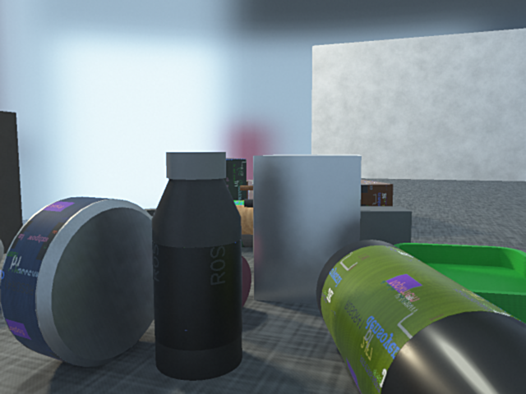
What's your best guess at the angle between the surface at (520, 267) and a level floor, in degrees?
90
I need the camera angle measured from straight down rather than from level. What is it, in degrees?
84
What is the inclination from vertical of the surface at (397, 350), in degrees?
37
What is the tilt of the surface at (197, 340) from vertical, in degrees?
0
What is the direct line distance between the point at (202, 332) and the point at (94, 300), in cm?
5.5
